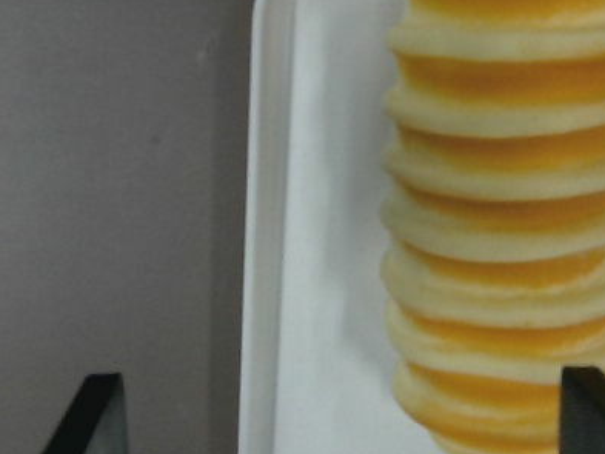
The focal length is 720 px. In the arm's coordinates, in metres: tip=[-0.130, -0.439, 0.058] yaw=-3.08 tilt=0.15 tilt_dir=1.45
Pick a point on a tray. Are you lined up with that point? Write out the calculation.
Tray: at (324, 428)
Going straight down, the gripper lands at: (328, 267)
Gap right in the image ≈ -0.002 m
Gap up in the image ≈ -0.060 m
Image right, in the arm's axes = (cos(yaw), sin(yaw)) = (cos(-3.08), sin(-3.08)) = (-0.998, -0.062)
Image up, in the arm's axes = (-sin(yaw), cos(yaw)) = (0.062, -0.998)
Move = gap right * image right + gap up * image up = -0.002 * (-0.998, -0.062) + (-0.060) * (0.062, -0.998) = (-0.002, 0.060) m
New position = tip + move = (-0.130, -0.439) + (-0.002, 0.060) = (-0.132, -0.379) m
Distance to move = sqrt((-0.002)^2 + 0.060^2) = 0.060 m
Lined up (within 0.02 m)? 0.060 >= 0.02, so no
